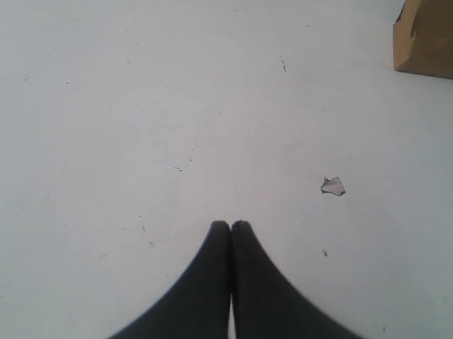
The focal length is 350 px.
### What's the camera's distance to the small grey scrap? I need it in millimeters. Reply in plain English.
Estimated at 314 mm.

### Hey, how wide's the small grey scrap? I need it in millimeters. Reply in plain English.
18 mm wide.

